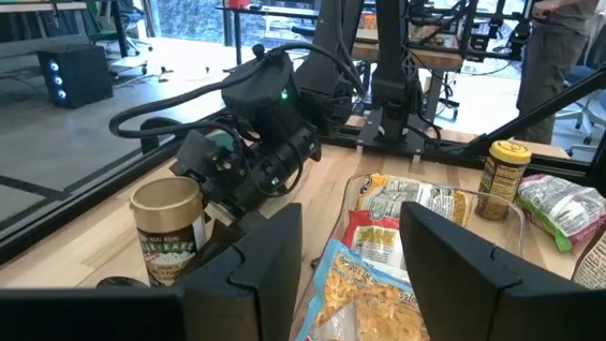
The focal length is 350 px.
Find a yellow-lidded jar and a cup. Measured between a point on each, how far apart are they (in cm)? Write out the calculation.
Yellow-lidded jar: at (510, 157), depth ≈ 45.0 cm
Cup: at (159, 224), depth ≈ 28.7 cm
Gap across the image ≈ 38.3 cm
Depth gap = 45.0 − 28.7 = 16.3 cm
Distance = √(gap across the image² + depth gap²) = √(38.3² + 16.3²) = 41.6 cm
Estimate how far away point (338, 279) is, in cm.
21.5
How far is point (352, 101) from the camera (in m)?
0.421
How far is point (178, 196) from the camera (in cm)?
32.0
